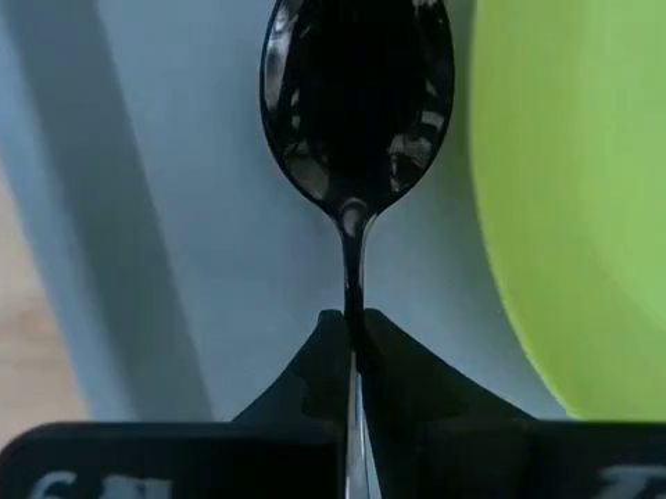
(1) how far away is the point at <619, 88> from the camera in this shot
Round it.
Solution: I'd say 13 centimetres.
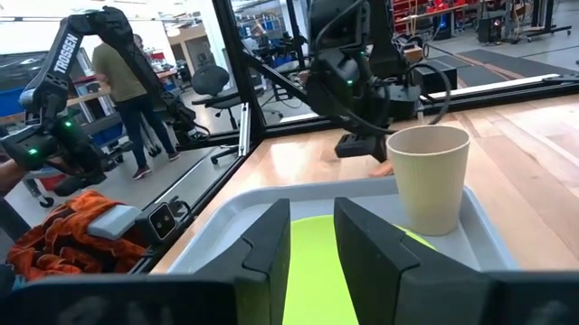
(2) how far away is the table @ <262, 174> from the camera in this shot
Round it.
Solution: I'd say 60 centimetres.
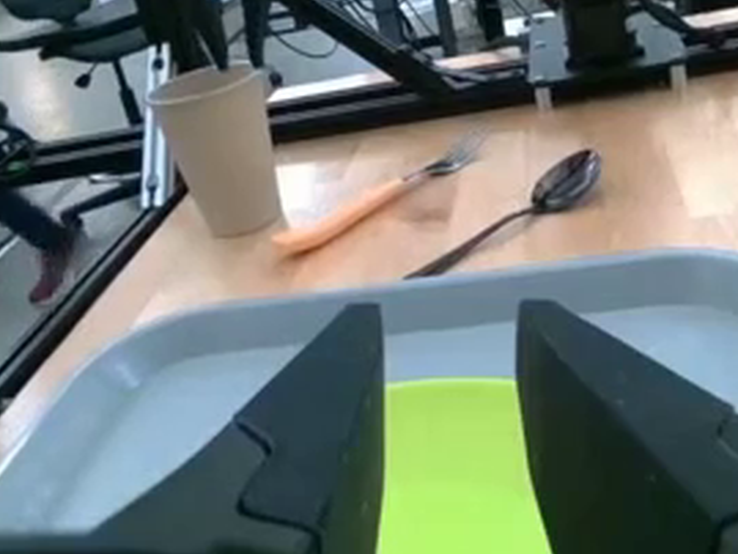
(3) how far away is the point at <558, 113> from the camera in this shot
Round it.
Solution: I'd say 71 centimetres.
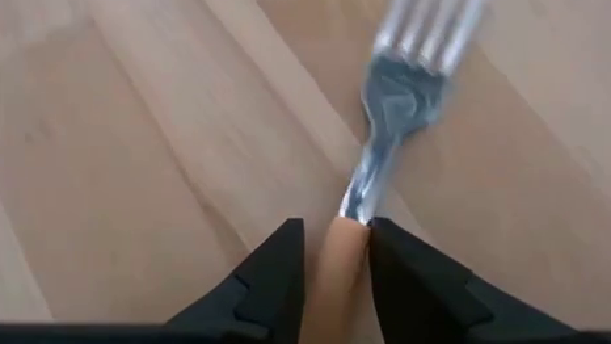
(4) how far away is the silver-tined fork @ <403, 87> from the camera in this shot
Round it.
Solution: I'd say 11 centimetres.
